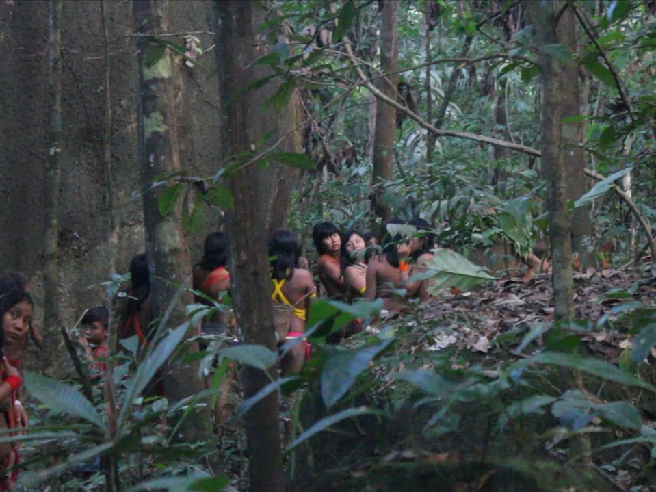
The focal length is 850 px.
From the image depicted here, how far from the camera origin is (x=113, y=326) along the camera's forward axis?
2.71 meters

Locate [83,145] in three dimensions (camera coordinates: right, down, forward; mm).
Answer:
(-2286, -942, 8041)

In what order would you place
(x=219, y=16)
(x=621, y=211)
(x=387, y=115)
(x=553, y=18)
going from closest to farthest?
(x=219, y=16)
(x=553, y=18)
(x=621, y=211)
(x=387, y=115)

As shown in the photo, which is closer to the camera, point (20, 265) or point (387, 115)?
point (20, 265)

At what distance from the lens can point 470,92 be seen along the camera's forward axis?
43.7 feet

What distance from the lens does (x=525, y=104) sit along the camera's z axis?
1274 cm

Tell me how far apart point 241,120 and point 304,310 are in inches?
163

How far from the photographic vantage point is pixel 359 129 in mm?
15054

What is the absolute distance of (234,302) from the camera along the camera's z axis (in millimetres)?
2215

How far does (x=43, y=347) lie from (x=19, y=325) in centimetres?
179

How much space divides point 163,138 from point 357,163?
690cm

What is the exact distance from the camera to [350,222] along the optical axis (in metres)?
9.53

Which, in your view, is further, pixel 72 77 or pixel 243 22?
pixel 72 77

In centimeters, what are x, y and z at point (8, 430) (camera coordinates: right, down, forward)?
(-65, 38, 176)

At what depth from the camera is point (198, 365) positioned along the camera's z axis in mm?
4721

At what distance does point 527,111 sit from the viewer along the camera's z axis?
41.2 ft

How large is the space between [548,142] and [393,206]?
4.30m

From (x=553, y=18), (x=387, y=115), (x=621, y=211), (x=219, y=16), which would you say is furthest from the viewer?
(x=387, y=115)

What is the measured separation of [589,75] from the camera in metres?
8.58

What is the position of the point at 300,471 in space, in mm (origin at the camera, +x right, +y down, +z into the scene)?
(-75, 620, 2352)

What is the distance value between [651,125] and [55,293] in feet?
14.3

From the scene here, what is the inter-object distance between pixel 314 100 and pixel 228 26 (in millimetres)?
7423

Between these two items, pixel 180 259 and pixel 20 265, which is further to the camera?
pixel 20 265
